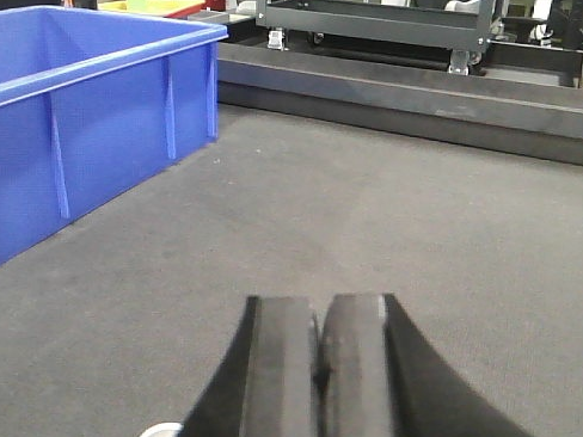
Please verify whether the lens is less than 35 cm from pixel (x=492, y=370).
No
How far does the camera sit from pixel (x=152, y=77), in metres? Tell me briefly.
Pixel (x=152, y=77) has a depth from the camera of 0.712 m.
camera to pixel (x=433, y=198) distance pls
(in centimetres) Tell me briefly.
Relative to the camera, pixel (x=433, y=198) sits at a depth of 74.1 cm.
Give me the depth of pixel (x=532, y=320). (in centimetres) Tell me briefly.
The depth of pixel (x=532, y=320) is 52.6 cm.
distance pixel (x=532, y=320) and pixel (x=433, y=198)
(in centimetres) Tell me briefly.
Measured in 3D, the distance from pixel (x=532, y=320) to pixel (x=433, y=198) is 24.6 cm.
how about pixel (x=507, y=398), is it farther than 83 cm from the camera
No
